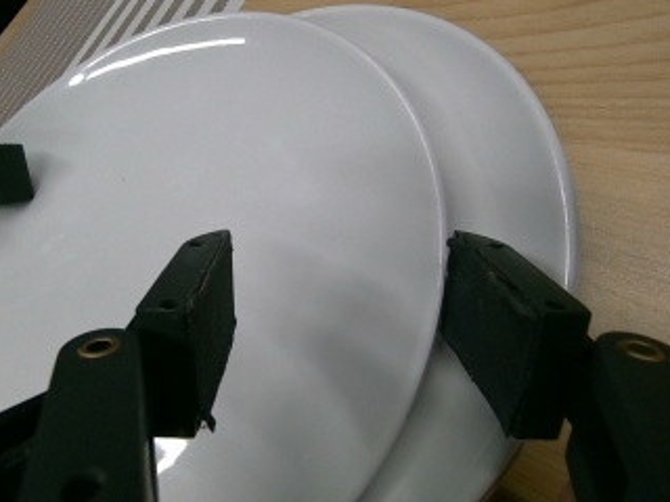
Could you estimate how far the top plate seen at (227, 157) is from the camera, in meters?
about 0.180 meters

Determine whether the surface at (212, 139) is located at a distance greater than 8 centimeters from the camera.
yes

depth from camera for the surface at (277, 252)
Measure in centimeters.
about 15.1 centimeters

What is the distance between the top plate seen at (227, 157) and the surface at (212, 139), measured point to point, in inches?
about 0.5 inches

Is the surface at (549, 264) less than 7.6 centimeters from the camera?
no

